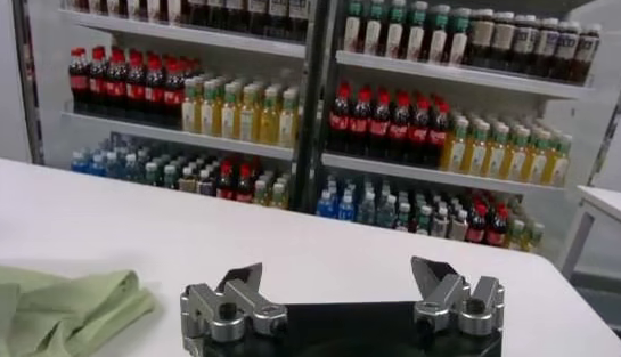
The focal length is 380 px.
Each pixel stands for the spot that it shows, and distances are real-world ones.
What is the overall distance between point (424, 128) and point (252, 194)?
0.689m

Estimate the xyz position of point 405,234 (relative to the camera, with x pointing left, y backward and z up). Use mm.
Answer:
(-165, -650, -98)

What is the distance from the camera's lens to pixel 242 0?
4.335 feet

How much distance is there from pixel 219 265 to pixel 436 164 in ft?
3.508

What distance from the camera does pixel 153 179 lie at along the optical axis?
1.505 m

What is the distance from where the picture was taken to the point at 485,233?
138.1 cm

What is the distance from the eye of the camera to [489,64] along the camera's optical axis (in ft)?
4.218

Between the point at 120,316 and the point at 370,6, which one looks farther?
the point at 370,6

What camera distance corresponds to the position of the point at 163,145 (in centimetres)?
169.1

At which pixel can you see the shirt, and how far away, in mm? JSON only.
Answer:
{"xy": [41, 317], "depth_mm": 361}

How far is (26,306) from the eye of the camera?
371 millimetres

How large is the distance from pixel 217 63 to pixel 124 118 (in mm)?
441

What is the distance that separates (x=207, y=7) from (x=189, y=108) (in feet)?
1.171

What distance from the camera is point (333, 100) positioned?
4.404 feet

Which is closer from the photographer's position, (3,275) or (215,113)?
(3,275)

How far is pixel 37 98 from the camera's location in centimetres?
139.3

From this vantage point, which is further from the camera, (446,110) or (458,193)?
(458,193)

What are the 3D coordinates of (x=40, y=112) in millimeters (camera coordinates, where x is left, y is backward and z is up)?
(971, -1409, 237)
